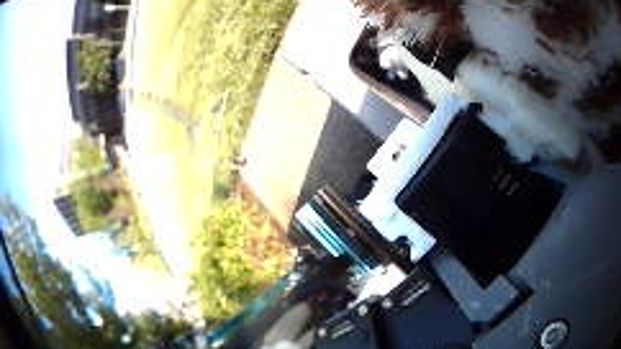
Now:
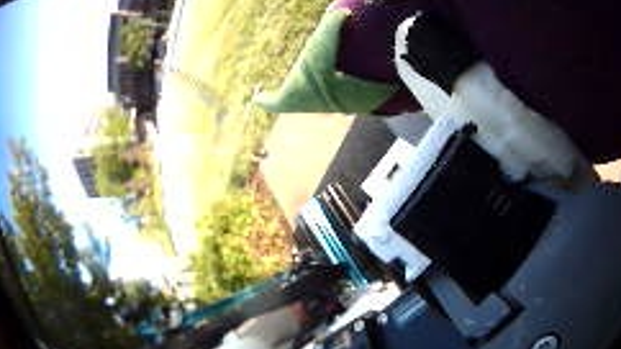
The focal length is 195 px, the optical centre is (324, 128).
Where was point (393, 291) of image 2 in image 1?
[397, 275]
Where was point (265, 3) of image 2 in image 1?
[221, 8]
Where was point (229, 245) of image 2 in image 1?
[227, 257]
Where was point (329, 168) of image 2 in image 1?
[310, 167]
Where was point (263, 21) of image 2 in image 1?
[221, 27]
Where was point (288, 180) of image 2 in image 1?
[272, 184]
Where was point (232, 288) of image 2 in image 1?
[239, 299]
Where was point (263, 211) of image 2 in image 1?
[252, 217]
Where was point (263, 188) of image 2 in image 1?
[247, 195]
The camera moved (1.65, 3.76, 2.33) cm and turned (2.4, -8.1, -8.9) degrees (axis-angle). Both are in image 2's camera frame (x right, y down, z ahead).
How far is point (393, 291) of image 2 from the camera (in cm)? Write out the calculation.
Same point in image 1: (397, 275)
Lens distortion: too large to triangulate
Depth ≈ 29.9 cm
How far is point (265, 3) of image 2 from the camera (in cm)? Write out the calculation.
Same point in image 1: (221, 8)
Lens distortion: too large to triangulate
Depth ≈ 197.4 cm
